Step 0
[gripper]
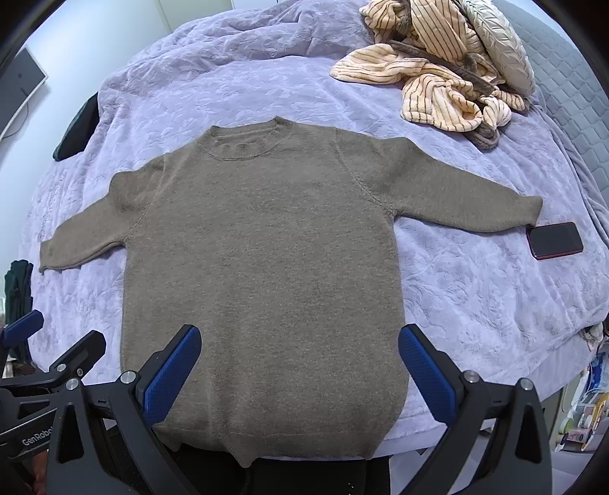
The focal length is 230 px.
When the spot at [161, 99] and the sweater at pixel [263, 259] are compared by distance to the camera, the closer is the sweater at pixel [263, 259].
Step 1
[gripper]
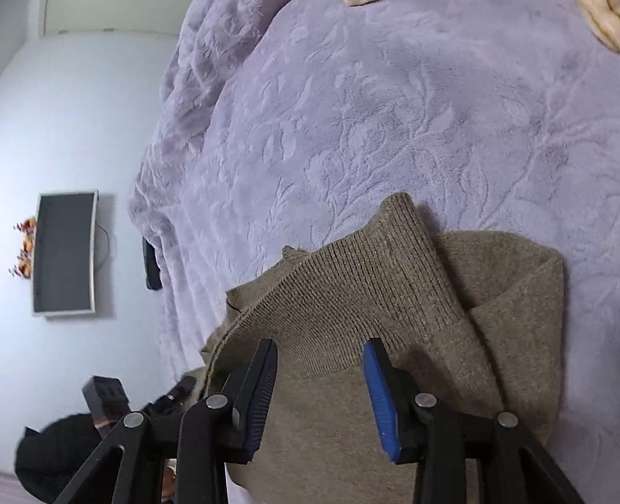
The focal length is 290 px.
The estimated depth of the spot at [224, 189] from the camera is 0.374 metres.
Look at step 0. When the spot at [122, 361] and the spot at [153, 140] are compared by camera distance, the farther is the spot at [153, 140].
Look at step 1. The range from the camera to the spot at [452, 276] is 0.126 metres.
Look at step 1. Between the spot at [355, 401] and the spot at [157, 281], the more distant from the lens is the spot at [157, 281].
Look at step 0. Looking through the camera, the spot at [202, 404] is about 0.239 metres away.
